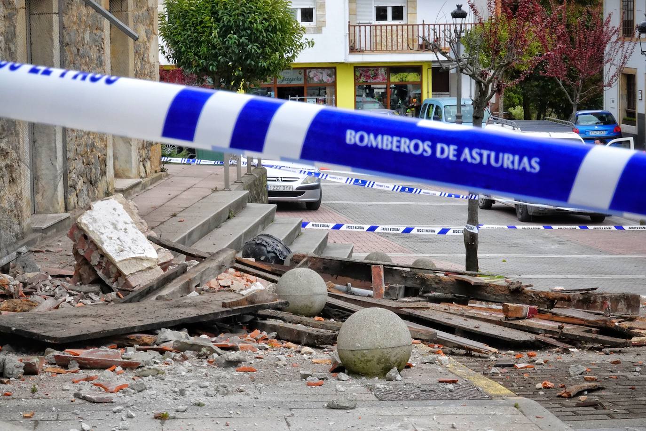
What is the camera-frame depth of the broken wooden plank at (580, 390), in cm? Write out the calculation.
Opposite edges: (557, 395), (599, 383)
True size across the view ≈ 34.2 cm
Apparent size = sqrt((599 - 557)^2 + (395 - 383)^2) = 44 px
Focal length ≈ 1600 px
Distance from the camera = focal length * true size / apparent size = 1600 * 34.2 / 44 = 1243.6 cm
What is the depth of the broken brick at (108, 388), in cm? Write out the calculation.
Opposite edges: (92, 384), (128, 385)
True size across the view ≈ 24.5 cm
Apparent size = sqrt((128 - 92)^2 + (385 - 384)^2) = 36 px
Distance from the camera = focal length * true size / apparent size = 1600 * 24.5 / 36 = 1088.9 cm
